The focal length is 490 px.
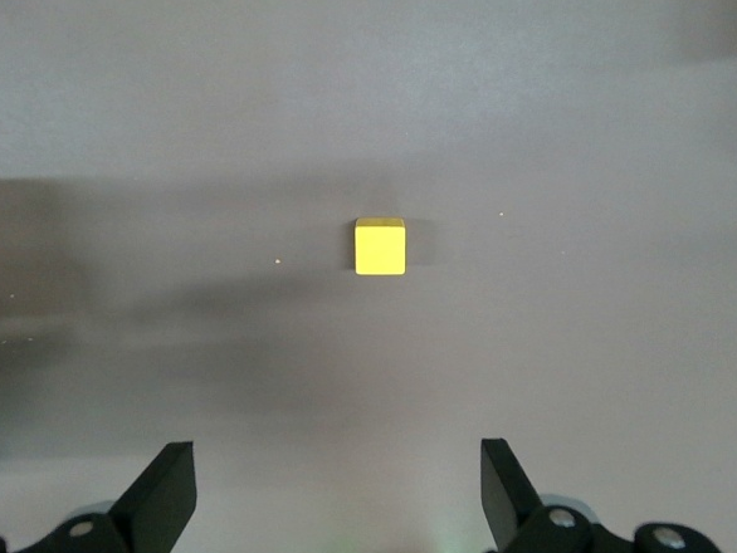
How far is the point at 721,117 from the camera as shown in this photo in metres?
0.48

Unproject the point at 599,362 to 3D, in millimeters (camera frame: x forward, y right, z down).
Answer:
(571, 272, 102)

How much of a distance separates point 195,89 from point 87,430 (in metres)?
0.45

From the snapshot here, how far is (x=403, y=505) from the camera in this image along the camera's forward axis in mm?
641

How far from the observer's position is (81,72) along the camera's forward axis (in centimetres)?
48.6

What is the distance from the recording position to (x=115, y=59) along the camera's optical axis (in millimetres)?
481

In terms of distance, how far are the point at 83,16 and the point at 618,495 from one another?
82.4 cm

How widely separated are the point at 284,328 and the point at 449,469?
0.28m

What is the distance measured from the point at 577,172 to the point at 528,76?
0.11 m

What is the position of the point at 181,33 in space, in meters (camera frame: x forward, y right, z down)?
(0.473, -0.183, -0.239)

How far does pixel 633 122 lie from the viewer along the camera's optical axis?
1.601 ft

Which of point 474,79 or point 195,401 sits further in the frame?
point 195,401

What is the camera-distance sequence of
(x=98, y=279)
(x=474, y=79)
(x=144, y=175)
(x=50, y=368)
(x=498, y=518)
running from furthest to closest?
(x=50, y=368)
(x=98, y=279)
(x=144, y=175)
(x=474, y=79)
(x=498, y=518)

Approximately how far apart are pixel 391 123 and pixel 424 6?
0.11 meters

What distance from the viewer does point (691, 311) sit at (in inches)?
21.58

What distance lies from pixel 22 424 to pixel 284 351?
1.176ft

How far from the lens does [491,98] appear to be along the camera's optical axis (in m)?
0.48

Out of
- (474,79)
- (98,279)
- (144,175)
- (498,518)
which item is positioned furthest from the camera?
(98,279)

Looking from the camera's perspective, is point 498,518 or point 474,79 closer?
point 498,518

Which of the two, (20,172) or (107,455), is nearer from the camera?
(20,172)

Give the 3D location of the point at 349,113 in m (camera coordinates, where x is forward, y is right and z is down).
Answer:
(0.493, -0.020, -0.166)

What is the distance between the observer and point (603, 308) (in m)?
0.55

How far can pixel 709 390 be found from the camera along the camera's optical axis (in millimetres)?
578
